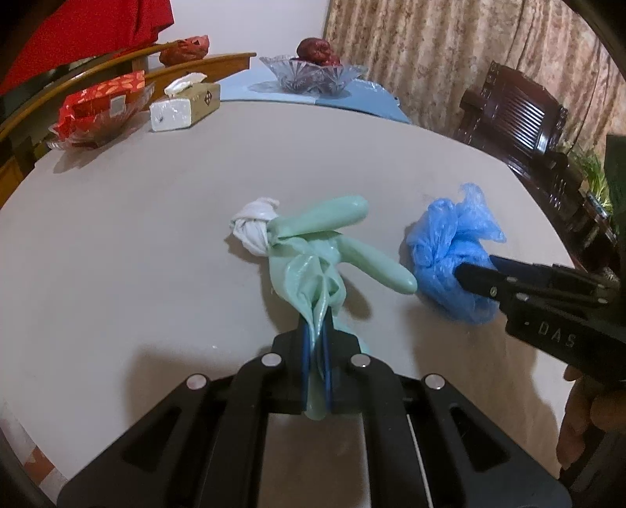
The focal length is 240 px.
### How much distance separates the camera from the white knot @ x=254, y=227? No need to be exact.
148 mm.

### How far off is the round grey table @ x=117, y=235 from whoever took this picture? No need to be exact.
162 mm.

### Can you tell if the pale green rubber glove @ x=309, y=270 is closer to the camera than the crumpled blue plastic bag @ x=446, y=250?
Yes.

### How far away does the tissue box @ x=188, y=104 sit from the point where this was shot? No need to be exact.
278 mm.

